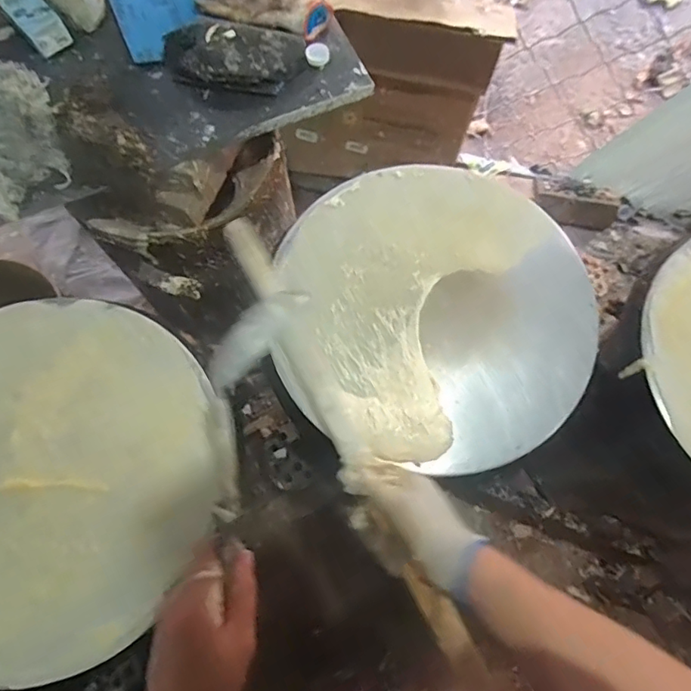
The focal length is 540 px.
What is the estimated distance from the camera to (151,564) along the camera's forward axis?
52.8cm

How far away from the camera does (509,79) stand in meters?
1.884

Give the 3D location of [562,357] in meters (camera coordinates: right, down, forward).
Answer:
(0.252, 0.014, 0.625)

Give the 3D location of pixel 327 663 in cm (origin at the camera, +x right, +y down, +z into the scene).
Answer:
(-4.1, 73.4, 124.2)

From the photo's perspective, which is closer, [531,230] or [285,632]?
[531,230]

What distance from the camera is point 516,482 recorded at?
115.8 centimetres

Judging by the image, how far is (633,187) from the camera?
1.511 meters

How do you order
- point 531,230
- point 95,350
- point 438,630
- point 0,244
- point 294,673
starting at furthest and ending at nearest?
point 0,244 > point 294,673 > point 531,230 > point 95,350 > point 438,630

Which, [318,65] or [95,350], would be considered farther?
[318,65]

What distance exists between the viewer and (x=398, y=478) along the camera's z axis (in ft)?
1.710

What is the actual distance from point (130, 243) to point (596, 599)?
4.118 ft

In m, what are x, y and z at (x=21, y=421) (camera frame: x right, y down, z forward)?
(-0.348, 0.082, 0.578)

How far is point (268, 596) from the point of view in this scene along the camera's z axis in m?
1.241

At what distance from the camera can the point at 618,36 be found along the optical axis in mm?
1977

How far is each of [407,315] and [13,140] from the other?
524 millimetres

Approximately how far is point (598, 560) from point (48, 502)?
1.216m

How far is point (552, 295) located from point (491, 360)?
4.62 inches

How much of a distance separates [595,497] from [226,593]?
2.410 ft

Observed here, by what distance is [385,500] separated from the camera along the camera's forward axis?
510 mm

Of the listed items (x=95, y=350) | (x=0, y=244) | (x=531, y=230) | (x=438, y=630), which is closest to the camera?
(x=438, y=630)

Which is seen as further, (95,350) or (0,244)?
(0,244)

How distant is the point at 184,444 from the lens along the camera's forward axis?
57.3 centimetres

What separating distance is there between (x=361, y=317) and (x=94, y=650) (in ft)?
1.410
